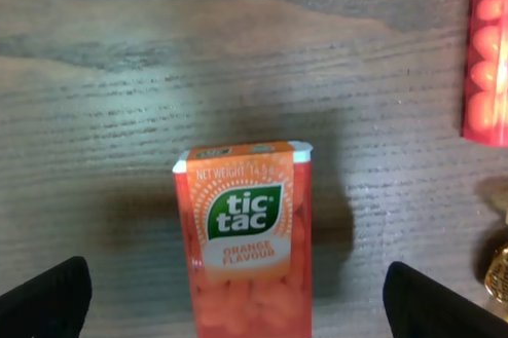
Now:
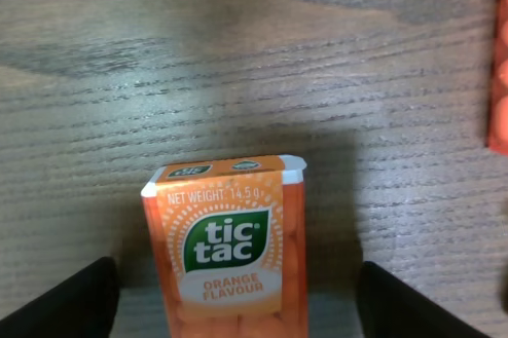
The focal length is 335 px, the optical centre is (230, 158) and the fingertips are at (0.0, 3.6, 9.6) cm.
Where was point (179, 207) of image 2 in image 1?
[205, 181]
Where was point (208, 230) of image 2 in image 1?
[229, 202]
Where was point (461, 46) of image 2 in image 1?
[440, 51]
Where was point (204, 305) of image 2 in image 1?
[223, 269]
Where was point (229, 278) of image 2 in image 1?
[245, 245]
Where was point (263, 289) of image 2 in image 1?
[275, 254]
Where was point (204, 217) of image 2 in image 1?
[226, 190]
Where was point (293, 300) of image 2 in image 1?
[299, 265]
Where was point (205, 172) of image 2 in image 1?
[227, 153]
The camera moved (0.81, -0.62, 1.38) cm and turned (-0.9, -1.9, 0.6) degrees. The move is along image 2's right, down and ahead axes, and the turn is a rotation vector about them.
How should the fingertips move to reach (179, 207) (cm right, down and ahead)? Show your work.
Same point in image 1: (205, 181)
Lens distortion: small
Corrected for the turn = (205, 181) rotated by (0.9, 1.9, -0.6) degrees = (216, 176)
Parallax in x = 216 - 179 = 37 px
Pixels from centre = 216 - 230 = -14 px
Depth = (focal length × move right - pixels from centre × move ahead) / parallax = (335 × 0.81 - (-14) × 1.38) / 37 = (271.35 - (-19.32)) / 37 = 290.67 / 37 = 7.9 cm
Right of the camera = (x - centre x) × depth / focal length = (179 - 230) × 7.9 / 335 = -1.2 cm
Down from the camera = (y - centre y) × depth / focal length = (207 - 158) × 7.9 / 335 = 1.2 cm
Offset = (right, down, depth) - fingertips = (-1.2, 1.2, 7.9) - (0.0, 3.6, 9.6) = (-1.2, -2.4, -1.7) cm
Between the fingers? no
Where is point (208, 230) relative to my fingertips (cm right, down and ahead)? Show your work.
Same point in image 1: (229, 202)
Lens distortion: small
Corrected for the turn = (229, 202) rotated by (0.9, 1.9, -0.6) degrees = (241, 197)
Parallax in x = 241 - 208 = 33 px
Pixels from centre = 241 - 230 = 11 px
Depth = (focal length × move right - pixels from centre × move ahead) / parallax = (335 × 0.81 - 11 × 1.38) / 33 = (271.35 - 15.18) / 33 = 256.17 / 33 = 7.8 cm
Right of the camera = (x - centre x) × depth / focal length = (208 - 230) × 7.8 / 335 = -0.5 cm
Down from the camera = (y - centre y) × depth / focal length = (230 - 158) × 7.8 / 335 = 1.7 cm
Offset = (right, down, depth) - fingertips = (-0.5, 1.7, 7.8) - (0.0, 3.6, 9.6) = (-0.5, -1.9, -1.8) cm
Between the fingers? no
